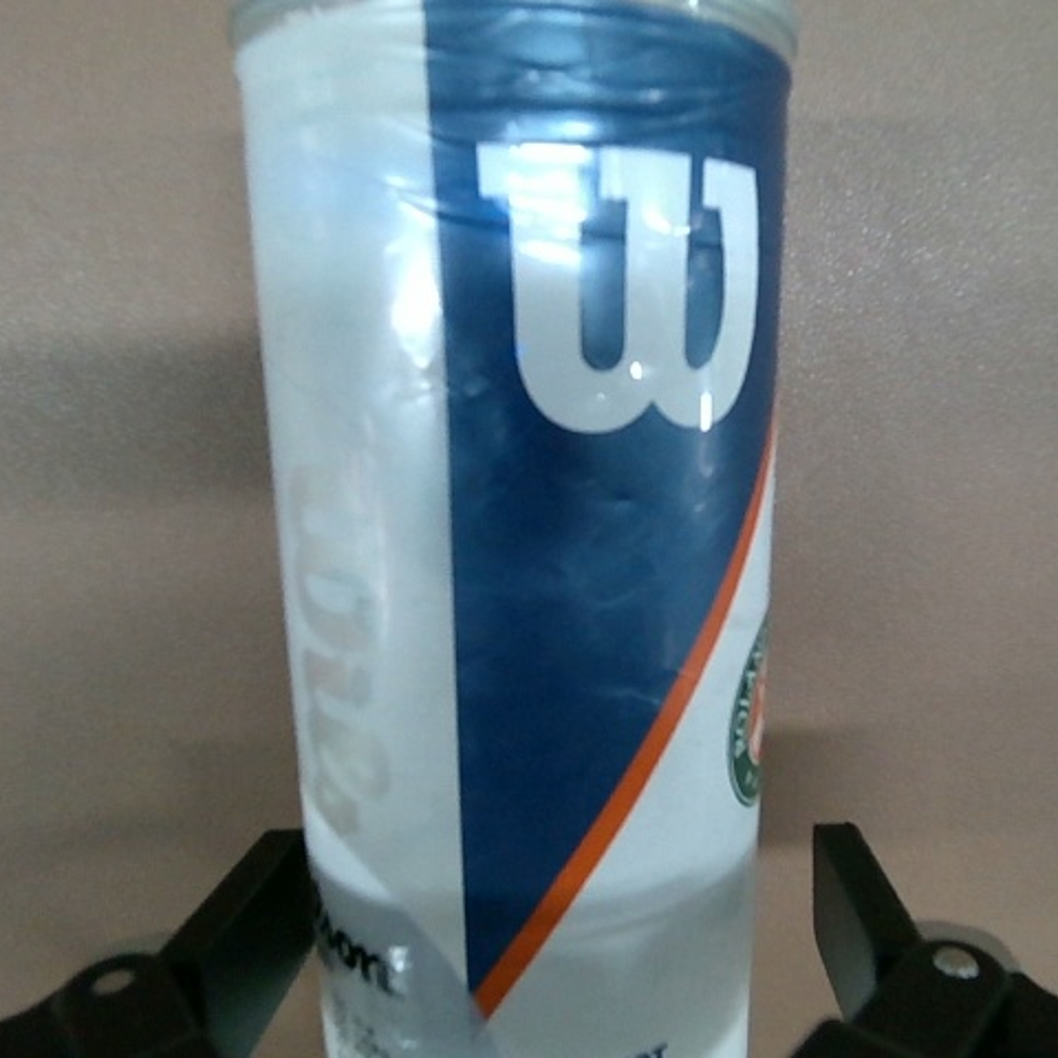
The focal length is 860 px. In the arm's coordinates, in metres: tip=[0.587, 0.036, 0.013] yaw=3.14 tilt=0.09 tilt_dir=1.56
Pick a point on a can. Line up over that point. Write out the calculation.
Can: pixel (514, 199)
Going straight down, the gripper lands at: (564, 842)
Offset right in the image ≈ 0.001 m
Offset up in the image ≈ 0.109 m
Image right, in the arm's axes = (cos(yaw), sin(yaw)) = (cos(3.14), sin(3.14)) = (-1.000, 0.002)
Image up, in the arm's axes = (-sin(yaw), cos(yaw)) = (-0.002, -1.000)
Move = offset right × image right + offset up × image up = 0.001 × (-1.000, 0.002) + 0.109 × (-0.002, -1.000) = (-0.001, -0.109) m
New position = tip + move = (0.587, 0.036) + (-0.001, -0.109) = (0.586, -0.073) m
Length of the move = √((-0.001)² + (-0.109)²) = 0.109 m
Already lined up (within 0.02 m)? 0.109 ≥ 0.02, so no
